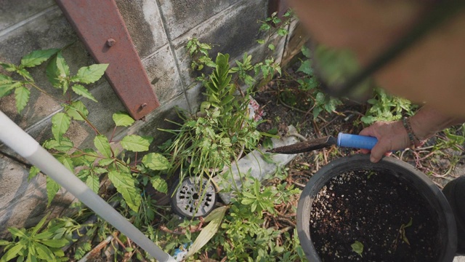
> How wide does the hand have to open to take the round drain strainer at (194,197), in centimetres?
10.9
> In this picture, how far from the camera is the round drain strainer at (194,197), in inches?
34.7
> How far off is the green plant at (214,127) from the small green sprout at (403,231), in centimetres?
46.4
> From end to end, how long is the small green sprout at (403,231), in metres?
0.049
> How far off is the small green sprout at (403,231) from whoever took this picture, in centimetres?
74.8
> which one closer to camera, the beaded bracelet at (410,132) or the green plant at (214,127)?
beaded bracelet
